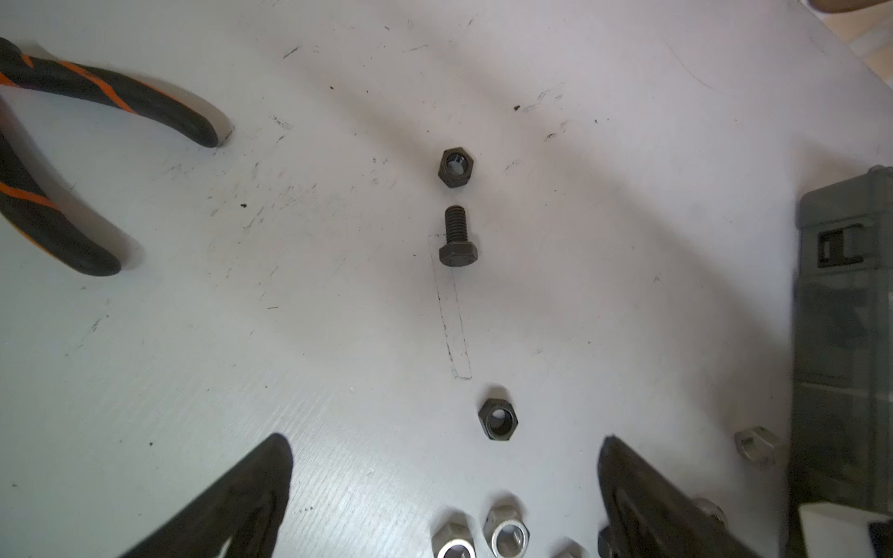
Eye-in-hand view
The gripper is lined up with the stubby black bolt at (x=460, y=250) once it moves 0.4in right and 0.7in up.
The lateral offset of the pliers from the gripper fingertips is 7.0in left.
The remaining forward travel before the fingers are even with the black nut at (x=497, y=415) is 3.1in.
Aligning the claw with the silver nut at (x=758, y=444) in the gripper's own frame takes 8.7in right and 4.2in down.
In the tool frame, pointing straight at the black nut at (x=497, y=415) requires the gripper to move down.
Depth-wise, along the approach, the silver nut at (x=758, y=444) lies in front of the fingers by 3.2in.
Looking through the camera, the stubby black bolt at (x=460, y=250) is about 7.3in away.
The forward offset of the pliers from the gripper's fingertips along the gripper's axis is 3.3in.
